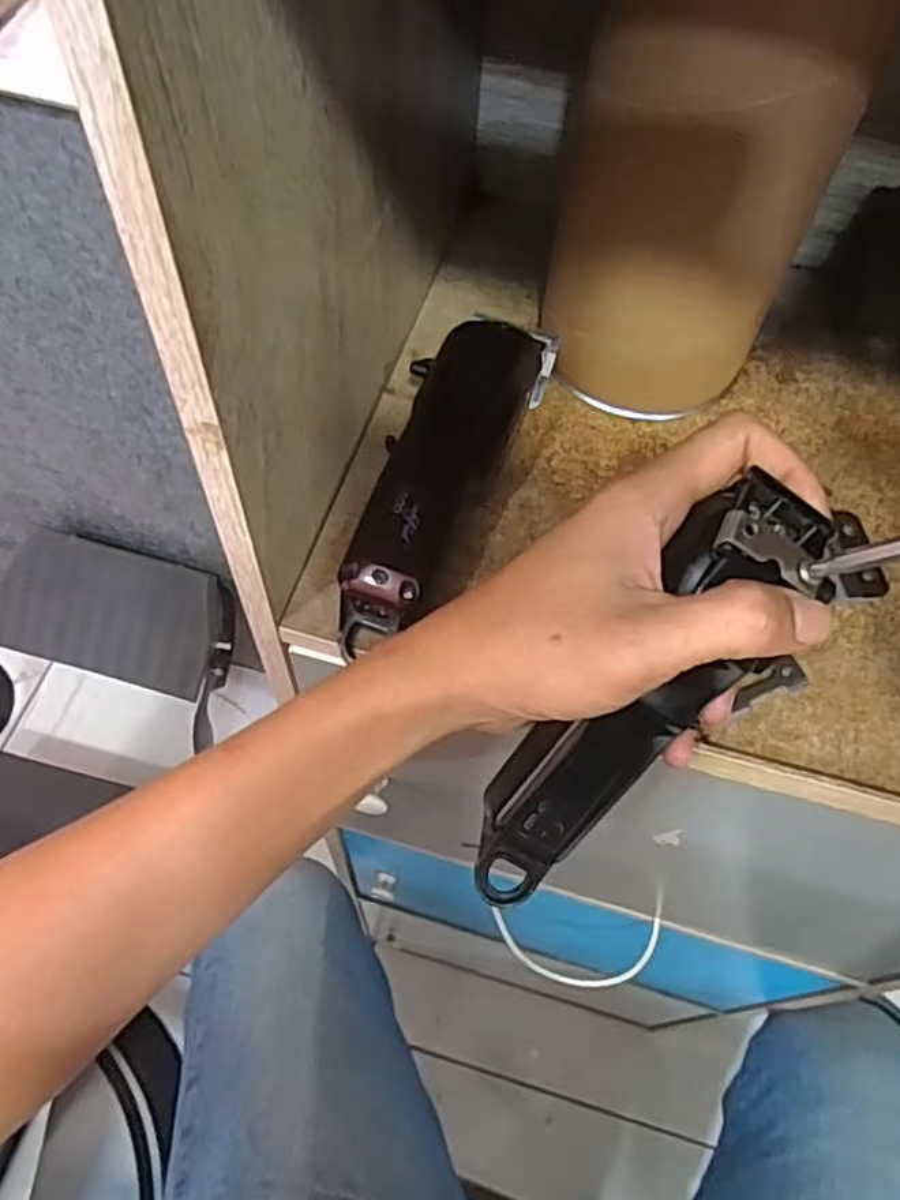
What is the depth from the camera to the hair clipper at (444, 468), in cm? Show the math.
Edges: (481, 317), (350, 660)
Physical span across the line of sight ≈ 15.6 cm
Span in pixels = √((481 - 350)² + (660 - 317)²) = 367 px
Focal length ≈ 840 px
Distance from the camera = focal length · physical span / span in pixels = 840 · 15.6 / 367 = 35.7 cm
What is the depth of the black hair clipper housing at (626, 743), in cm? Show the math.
Edges: (795, 495), (493, 904)
Physical span across the line of sight ≈ 17.8 cm
Span in pixels = √((795 - 493)² + (904 - 495)²) = 508 px
Distance from the camera = focal length · physical span / span in pixels = 840 · 17.8 / 508 = 29.4 cm
